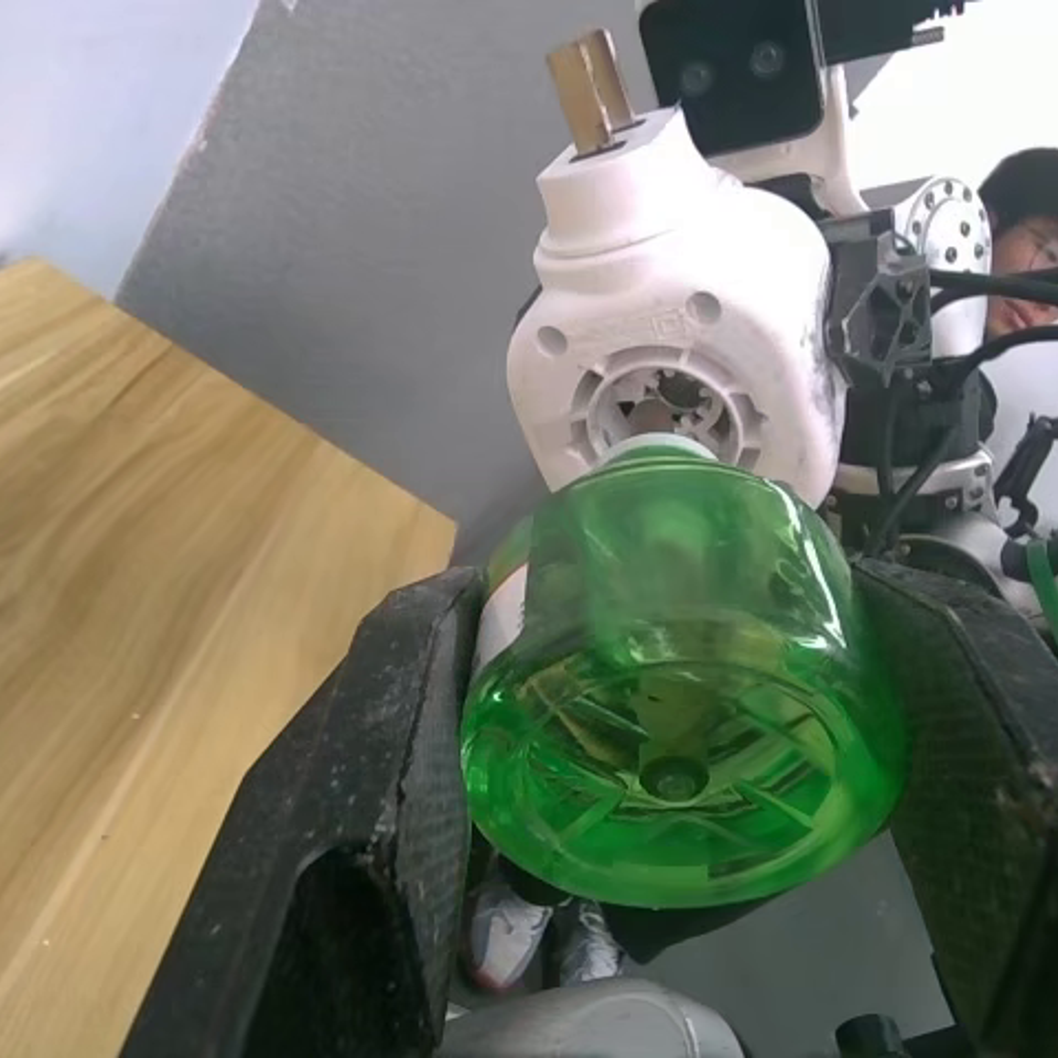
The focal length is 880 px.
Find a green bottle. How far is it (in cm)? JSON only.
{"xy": [686, 732], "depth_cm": 8.1}
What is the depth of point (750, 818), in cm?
8.7
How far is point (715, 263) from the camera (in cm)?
13.3
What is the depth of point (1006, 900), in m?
0.063
